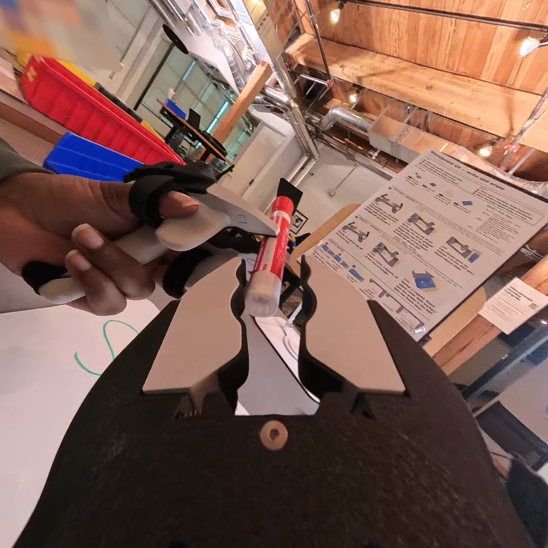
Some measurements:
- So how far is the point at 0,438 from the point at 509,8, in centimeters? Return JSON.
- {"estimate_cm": 361.1}
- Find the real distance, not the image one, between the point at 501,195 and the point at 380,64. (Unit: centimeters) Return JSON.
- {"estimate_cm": 382.9}
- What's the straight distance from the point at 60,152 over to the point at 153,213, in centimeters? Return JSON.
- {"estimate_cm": 36.1}
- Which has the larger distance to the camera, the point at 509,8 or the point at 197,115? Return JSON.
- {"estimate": "point at 197,115"}
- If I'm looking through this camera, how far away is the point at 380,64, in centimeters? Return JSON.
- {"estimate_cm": 308.6}
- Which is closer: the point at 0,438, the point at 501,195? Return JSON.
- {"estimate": "point at 0,438"}
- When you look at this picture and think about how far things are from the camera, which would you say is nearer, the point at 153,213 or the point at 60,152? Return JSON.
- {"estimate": "point at 153,213"}
